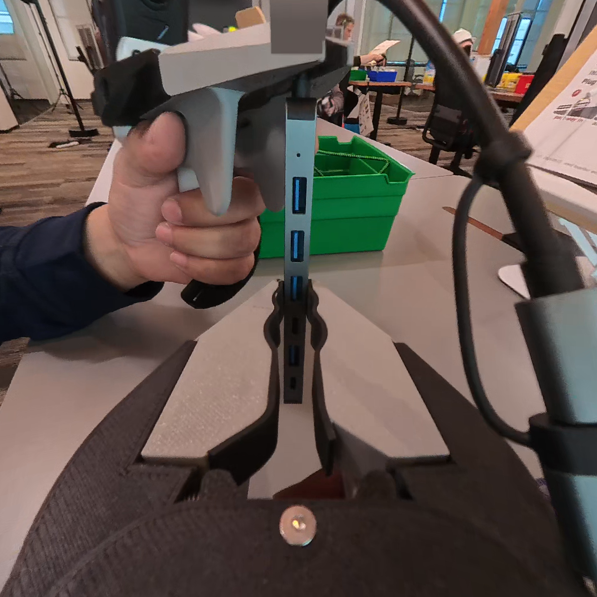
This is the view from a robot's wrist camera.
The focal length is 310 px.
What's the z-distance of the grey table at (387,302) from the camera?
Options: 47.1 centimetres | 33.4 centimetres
33.4 centimetres
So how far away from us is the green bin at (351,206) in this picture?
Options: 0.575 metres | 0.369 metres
0.369 metres
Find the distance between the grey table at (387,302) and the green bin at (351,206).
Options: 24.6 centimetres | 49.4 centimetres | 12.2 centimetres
12.2 centimetres
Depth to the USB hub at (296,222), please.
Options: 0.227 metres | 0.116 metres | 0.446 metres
0.116 metres
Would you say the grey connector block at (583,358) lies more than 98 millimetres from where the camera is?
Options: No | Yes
No
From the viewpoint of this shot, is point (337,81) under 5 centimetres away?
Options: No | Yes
No
